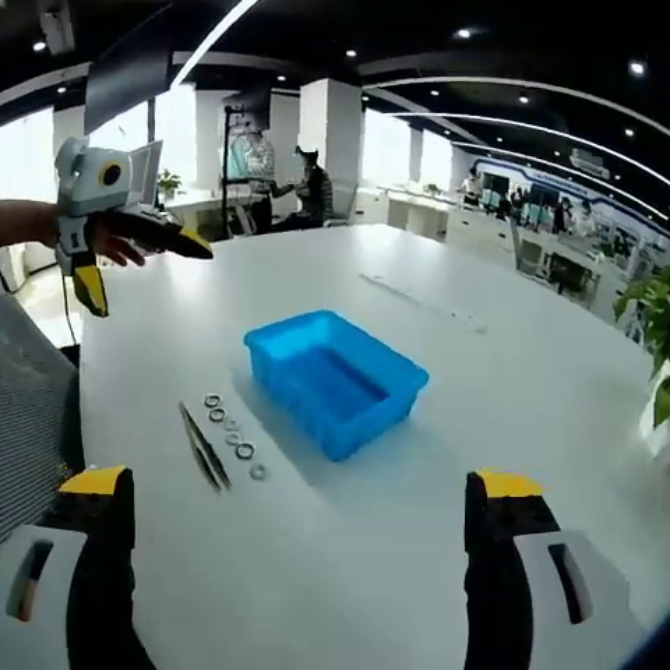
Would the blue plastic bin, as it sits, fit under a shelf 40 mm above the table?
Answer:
No
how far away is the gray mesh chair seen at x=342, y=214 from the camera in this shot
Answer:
2365 mm
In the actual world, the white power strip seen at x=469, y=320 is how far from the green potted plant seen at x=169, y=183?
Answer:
3235 mm
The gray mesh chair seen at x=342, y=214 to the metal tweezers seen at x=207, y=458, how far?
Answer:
2476 mm
